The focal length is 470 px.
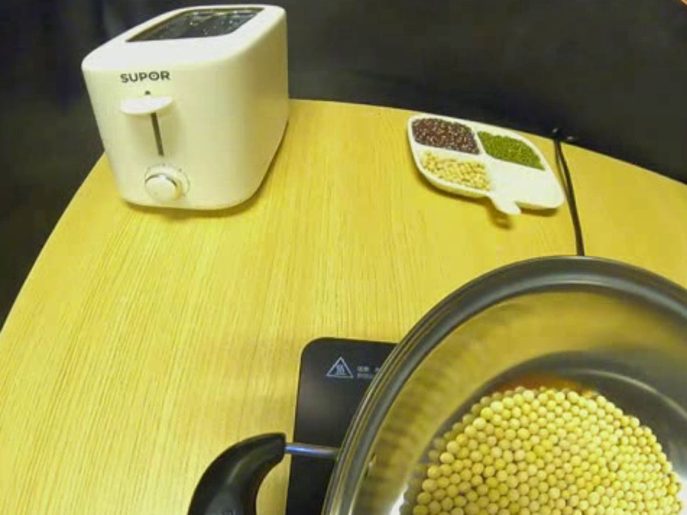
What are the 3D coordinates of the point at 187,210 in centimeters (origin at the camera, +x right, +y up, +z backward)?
(-13.2, 5.0, -38.6)

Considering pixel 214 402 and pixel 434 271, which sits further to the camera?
pixel 434 271

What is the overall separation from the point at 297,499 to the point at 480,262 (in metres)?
0.269

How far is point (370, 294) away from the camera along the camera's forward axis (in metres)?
0.337

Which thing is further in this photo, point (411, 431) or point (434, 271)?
point (434, 271)

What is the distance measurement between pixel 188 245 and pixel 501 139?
0.380 meters

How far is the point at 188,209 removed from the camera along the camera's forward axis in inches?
14.43

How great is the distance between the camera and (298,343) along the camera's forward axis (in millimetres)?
298

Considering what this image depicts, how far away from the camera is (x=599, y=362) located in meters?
0.214

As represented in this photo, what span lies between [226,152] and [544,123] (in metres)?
0.453

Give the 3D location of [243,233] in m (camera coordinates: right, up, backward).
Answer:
(-0.080, 0.023, -0.371)

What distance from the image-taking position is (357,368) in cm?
23.4

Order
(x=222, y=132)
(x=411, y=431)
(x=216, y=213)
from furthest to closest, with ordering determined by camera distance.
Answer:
(x=216, y=213), (x=222, y=132), (x=411, y=431)

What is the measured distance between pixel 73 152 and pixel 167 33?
0.623 feet

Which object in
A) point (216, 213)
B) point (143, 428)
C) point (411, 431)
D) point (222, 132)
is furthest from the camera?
point (216, 213)

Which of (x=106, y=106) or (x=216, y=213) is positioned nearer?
(x=106, y=106)

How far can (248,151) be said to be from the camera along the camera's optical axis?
35.0 centimetres

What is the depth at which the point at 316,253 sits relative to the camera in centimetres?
36.1

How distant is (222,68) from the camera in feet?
0.919

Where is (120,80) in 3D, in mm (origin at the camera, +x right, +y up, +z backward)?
(-138, 145, -267)

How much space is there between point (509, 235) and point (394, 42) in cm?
30.0

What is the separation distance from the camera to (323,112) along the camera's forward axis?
54.6 cm

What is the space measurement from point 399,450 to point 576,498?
100 mm
